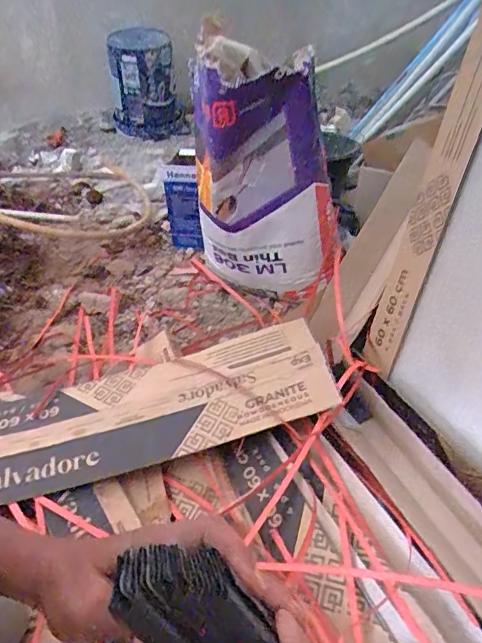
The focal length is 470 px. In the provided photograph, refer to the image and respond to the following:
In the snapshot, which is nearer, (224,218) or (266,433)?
(266,433)

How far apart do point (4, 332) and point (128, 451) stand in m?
0.483

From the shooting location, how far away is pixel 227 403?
0.667 m

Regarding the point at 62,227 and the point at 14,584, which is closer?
the point at 14,584

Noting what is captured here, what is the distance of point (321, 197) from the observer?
89.4 centimetres

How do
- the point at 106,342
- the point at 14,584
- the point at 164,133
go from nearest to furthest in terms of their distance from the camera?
the point at 14,584, the point at 106,342, the point at 164,133

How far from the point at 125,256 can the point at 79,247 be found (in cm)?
12.8

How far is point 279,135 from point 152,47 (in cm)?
132.0

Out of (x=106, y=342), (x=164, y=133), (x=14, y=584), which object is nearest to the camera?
(x=14, y=584)

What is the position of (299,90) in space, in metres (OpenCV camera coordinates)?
(0.103, -0.407, 0.838)

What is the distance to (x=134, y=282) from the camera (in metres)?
1.153

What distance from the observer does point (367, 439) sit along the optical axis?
680mm

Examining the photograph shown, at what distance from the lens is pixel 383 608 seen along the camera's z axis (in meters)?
0.484

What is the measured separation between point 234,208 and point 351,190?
23.99 inches

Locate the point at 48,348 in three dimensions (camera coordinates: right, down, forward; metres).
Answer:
(-0.386, 0.054, 0.952)

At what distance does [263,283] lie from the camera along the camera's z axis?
38.30 inches

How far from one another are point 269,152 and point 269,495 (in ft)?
1.802

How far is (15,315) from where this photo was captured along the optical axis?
1036 millimetres

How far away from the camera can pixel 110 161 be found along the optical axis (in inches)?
69.93

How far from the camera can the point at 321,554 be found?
55.4 cm

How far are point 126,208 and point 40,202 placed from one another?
383mm

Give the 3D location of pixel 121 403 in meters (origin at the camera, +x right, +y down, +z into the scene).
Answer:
(-0.175, 0.121, 0.698)

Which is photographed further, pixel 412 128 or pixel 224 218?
pixel 412 128
